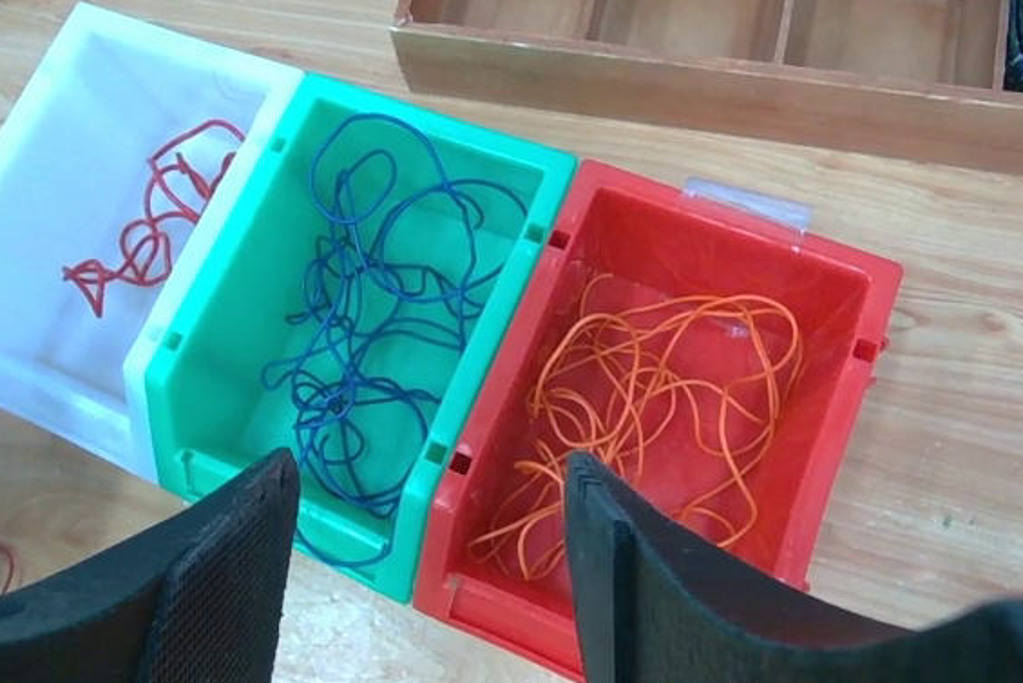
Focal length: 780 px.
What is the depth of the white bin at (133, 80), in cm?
34.6
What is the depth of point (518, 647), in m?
0.289
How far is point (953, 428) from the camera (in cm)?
32.3
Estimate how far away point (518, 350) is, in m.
0.276
